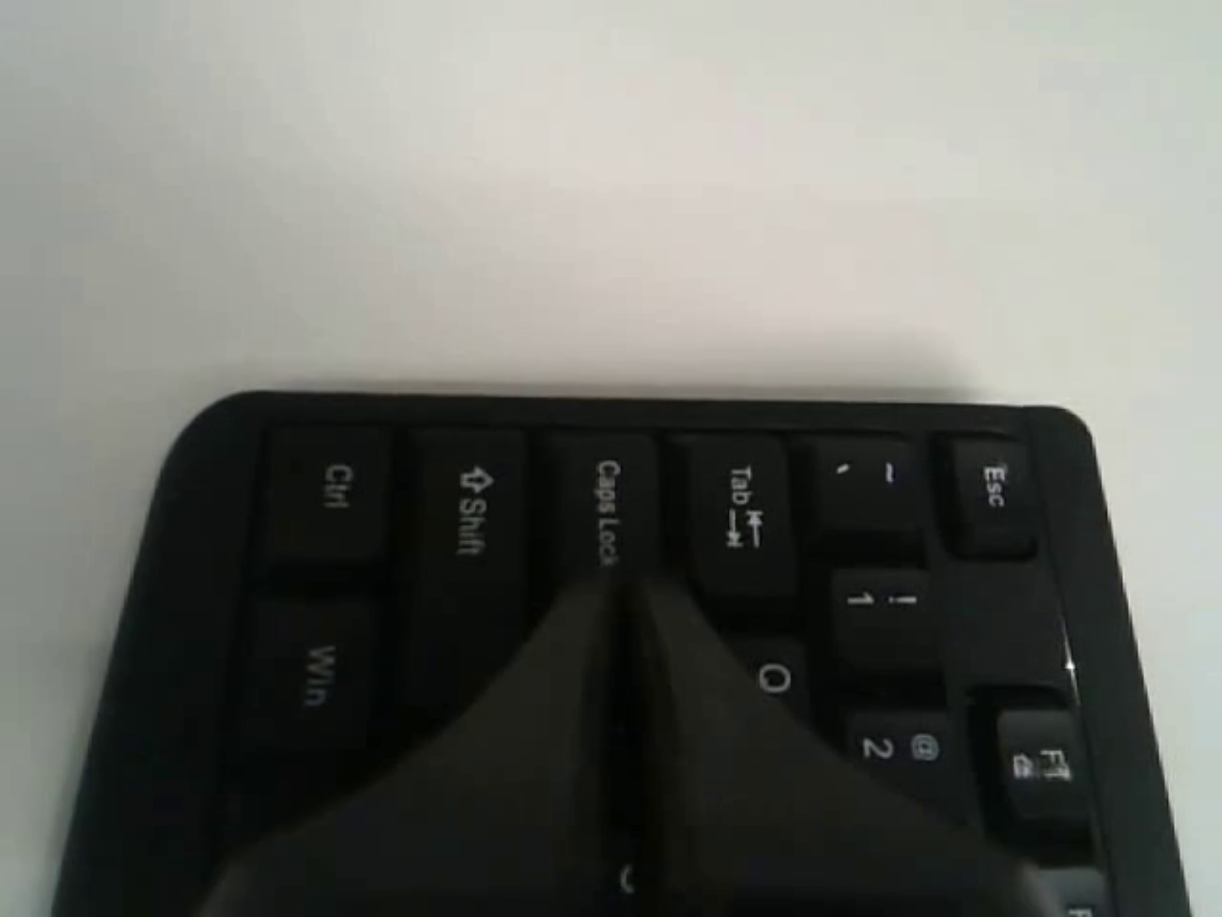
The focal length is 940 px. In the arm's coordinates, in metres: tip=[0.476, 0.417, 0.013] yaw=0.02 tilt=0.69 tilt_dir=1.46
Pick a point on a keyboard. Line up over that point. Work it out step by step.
Keyboard: pixel (902, 564)
Spot straight below the gripper: (602, 691)
Offset right in the picture ≈ 0.039 m
Offset up in the picture ≈ 0.018 m
Picture right, in the arm's axes = (cos(yaw), sin(yaw)) = (cos(0.02), sin(0.02)) = (1.000, 0.020)
Picture up, in the arm's axes = (-sin(yaw), cos(yaw)) = (-0.020, 1.000)
Move = offset right × picture right + offset up × picture up = 0.039 × (1.000, 0.020) + 0.018 × (-0.020, 1.000) = (0.039, 0.019) m
New position = tip + move = (0.476, 0.417) + (0.039, 0.019) = (0.515, 0.436) m
Distance to move = √(0.039² + 0.019²) = 0.043 m
Lined up already (within 0.02 m)? 0.043 ≥ 0.02, so no
